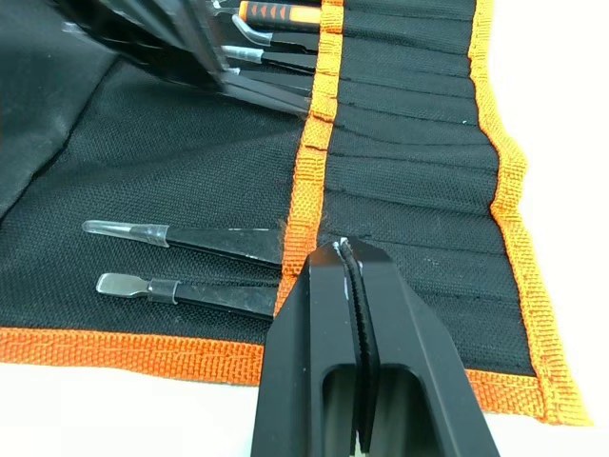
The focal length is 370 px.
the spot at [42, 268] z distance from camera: 10.3 cm
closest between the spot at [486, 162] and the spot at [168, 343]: The spot at [168, 343]
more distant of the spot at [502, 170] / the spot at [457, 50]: The spot at [457, 50]
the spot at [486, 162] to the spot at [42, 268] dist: 13.9 cm
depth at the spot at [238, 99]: 13.6 cm
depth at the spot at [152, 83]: 14.2 cm
